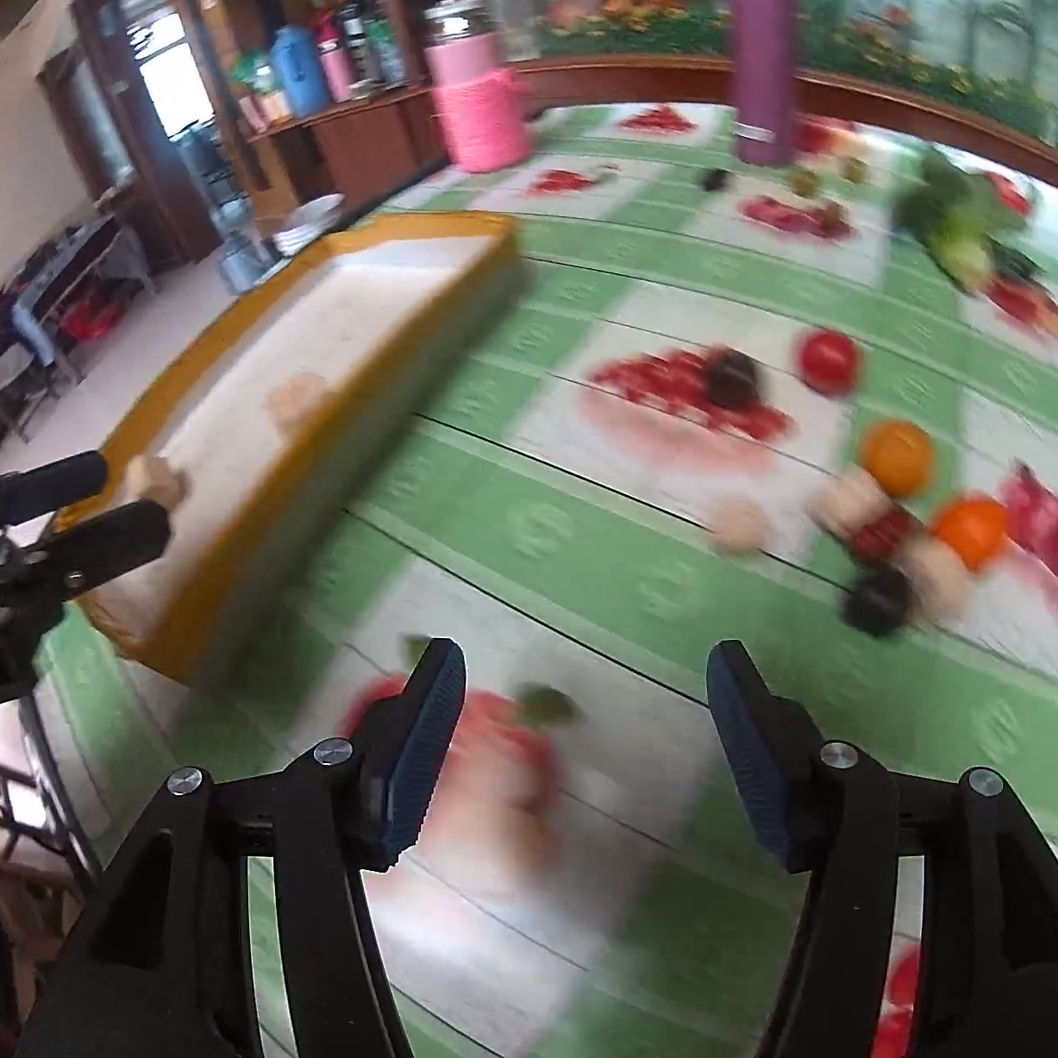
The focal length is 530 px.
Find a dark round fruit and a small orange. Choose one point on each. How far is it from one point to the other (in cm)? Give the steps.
Dark round fruit: pixel (729, 374), depth ≈ 20.8 cm
Small orange: pixel (897, 453), depth ≈ 17.0 cm
Difference in the image plane ≈ 6.5 cm
Depth difference = 20.8 - 17.0 = 3.8 cm
Distance = sqrt(difference in the image plane^2 + depth difference^2) = sqrt(6.5^2 + 3.8^2) = 7.5 cm
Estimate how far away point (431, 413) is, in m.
0.25
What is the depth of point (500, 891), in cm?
13.1
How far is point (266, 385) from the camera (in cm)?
28.5
